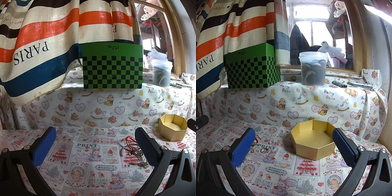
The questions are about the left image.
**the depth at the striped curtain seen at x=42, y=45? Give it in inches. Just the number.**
8.3

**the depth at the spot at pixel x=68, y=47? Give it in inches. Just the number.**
9.7

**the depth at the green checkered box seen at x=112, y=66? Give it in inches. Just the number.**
9.3

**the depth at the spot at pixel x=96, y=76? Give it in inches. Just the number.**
9.8

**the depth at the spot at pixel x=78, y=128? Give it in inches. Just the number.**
12.0

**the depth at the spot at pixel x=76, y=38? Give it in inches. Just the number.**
8.8

